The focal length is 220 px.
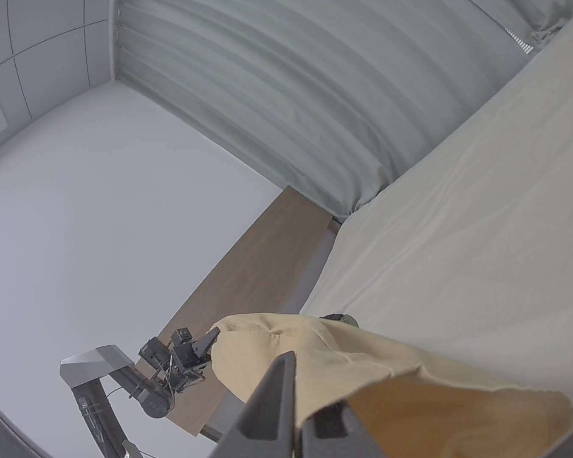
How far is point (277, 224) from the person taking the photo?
136.5 centimetres

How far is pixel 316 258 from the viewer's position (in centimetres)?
138.3

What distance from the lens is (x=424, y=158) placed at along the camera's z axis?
946 millimetres

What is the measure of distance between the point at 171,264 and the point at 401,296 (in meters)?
1.075

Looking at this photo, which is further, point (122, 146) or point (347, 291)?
point (122, 146)

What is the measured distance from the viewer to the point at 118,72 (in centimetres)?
151.1

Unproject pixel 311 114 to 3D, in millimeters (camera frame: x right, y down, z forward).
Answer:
(135, -645, 1157)

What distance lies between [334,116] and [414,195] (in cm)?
60.2

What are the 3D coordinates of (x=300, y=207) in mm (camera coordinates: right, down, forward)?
(92, -147, 1490)

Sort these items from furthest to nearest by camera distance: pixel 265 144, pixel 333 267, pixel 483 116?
pixel 265 144, pixel 333 267, pixel 483 116

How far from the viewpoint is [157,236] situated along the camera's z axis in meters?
1.131

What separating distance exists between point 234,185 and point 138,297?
0.921m

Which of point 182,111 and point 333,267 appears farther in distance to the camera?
point 182,111

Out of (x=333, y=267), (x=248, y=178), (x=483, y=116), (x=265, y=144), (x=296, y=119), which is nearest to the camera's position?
(x=483, y=116)

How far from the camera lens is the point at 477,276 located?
1.046ft

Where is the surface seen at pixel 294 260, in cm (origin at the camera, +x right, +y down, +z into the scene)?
(4.4, 18.3, 127.8)

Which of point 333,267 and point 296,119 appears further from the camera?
point 296,119

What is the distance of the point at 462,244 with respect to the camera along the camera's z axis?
1.337 ft

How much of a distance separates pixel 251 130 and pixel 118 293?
123.3 centimetres

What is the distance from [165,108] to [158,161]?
577mm

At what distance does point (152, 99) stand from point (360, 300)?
6.955ft

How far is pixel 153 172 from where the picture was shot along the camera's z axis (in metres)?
1.312

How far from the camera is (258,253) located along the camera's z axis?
122.4cm
